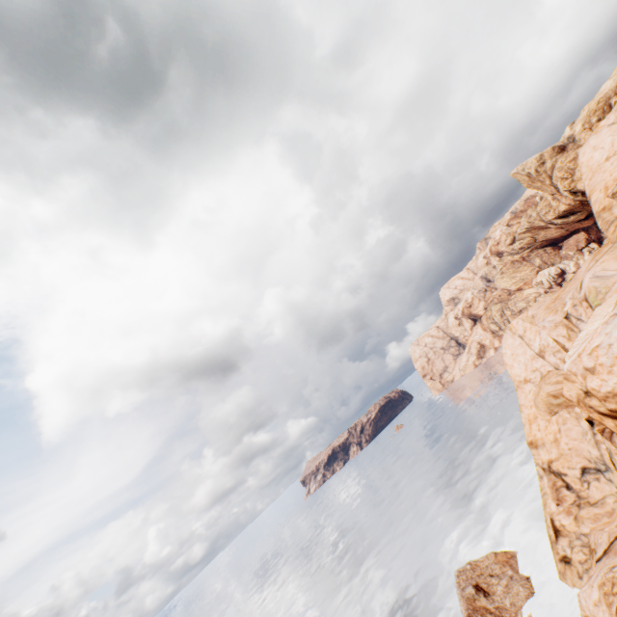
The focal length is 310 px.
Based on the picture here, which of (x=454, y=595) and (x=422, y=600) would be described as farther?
(x=422, y=600)

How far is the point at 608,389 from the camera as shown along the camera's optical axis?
1262 cm

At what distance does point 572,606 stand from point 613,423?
26637 millimetres

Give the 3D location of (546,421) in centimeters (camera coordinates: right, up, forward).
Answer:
(2621, -1250, 3403)

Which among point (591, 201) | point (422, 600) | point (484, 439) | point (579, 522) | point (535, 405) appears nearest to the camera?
point (591, 201)

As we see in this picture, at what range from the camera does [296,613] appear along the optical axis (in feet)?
225

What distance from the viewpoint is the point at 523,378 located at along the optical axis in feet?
118

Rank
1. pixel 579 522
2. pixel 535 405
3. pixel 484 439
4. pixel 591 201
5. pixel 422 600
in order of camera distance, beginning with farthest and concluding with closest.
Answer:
pixel 484 439 → pixel 422 600 → pixel 535 405 → pixel 579 522 → pixel 591 201

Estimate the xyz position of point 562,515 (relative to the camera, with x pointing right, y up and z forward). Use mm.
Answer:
(25102, -20434, 30484)

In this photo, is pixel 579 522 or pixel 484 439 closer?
pixel 579 522

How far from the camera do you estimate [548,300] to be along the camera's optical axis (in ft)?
101

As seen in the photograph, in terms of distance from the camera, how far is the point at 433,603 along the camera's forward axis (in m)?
40.0

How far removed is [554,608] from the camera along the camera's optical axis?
28.0 metres

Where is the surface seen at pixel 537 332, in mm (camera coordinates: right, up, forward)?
(24237, -2500, 32656)

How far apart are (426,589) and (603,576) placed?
3241cm

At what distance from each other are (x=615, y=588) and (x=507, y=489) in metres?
33.9

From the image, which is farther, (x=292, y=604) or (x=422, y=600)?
(x=292, y=604)

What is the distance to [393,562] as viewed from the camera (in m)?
55.6

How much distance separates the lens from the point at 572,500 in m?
31.2

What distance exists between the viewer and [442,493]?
63.8 m

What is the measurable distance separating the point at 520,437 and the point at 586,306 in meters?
47.6

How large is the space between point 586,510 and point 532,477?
1836 centimetres

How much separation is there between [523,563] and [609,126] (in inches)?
1798
